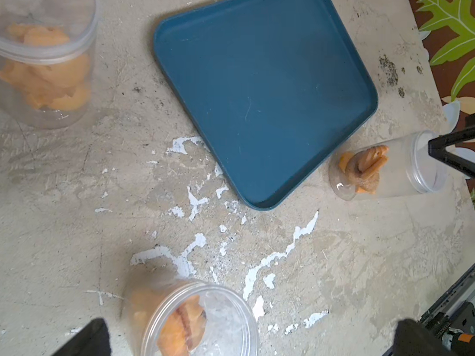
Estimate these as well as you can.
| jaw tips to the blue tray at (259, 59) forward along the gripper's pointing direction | 326 millimetres |
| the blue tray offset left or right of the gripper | 8 millimetres to the right |
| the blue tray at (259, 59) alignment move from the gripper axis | 8 millimetres to the right, 42 millimetres up |
